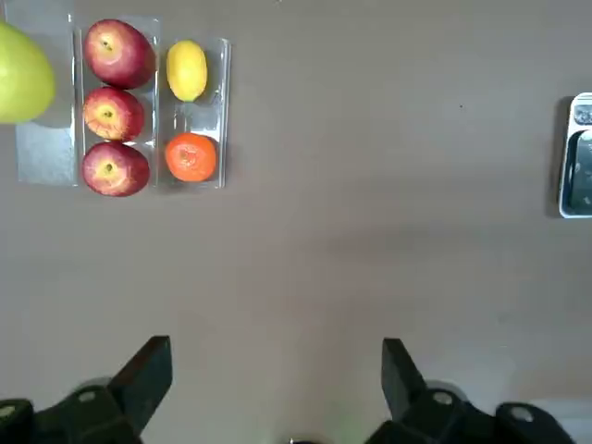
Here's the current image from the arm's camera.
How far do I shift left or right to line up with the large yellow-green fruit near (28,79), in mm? left by 295 mm
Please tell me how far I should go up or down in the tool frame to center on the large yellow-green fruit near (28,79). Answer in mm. up by 183 mm
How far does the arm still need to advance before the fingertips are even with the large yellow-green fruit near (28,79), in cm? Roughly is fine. 26 cm
